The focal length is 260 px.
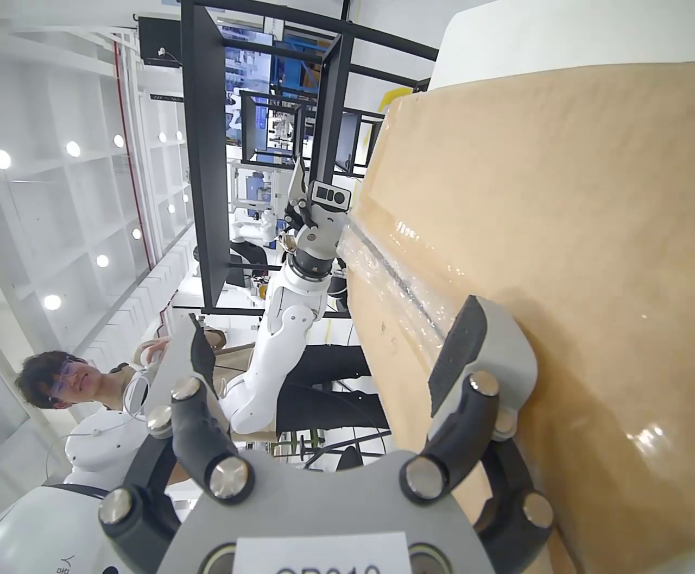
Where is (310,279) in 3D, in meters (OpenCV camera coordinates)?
(-0.049, -0.003, 0.390)

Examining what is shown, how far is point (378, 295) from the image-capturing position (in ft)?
0.668

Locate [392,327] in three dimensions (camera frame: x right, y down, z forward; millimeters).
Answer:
(34, 32, 183)

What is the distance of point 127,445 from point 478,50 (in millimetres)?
831

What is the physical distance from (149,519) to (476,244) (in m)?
0.134

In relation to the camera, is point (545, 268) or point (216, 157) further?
point (216, 157)

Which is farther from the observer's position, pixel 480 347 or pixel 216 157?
pixel 216 157

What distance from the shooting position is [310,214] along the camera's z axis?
0.321 m

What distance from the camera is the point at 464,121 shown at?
0.130 meters

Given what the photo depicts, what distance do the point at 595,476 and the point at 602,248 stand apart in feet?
0.211

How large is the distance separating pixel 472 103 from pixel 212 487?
0.177m

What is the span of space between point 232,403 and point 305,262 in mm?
355

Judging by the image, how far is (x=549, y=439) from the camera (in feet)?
0.250

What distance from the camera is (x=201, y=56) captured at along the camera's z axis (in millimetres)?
546

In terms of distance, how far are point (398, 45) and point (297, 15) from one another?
24.2cm

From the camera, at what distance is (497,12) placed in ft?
1.020

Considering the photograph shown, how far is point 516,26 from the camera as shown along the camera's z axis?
0.283 m

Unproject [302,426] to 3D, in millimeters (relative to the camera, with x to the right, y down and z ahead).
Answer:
(-135, 472, 859)

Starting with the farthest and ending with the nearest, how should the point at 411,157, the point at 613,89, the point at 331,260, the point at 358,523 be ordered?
the point at 331,260, the point at 411,157, the point at 613,89, the point at 358,523

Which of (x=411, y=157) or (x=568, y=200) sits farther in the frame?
(x=411, y=157)

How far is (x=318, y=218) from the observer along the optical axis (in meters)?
0.335

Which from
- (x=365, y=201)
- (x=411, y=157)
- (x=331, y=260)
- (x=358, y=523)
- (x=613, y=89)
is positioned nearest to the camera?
(x=358, y=523)

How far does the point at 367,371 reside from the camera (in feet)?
3.343
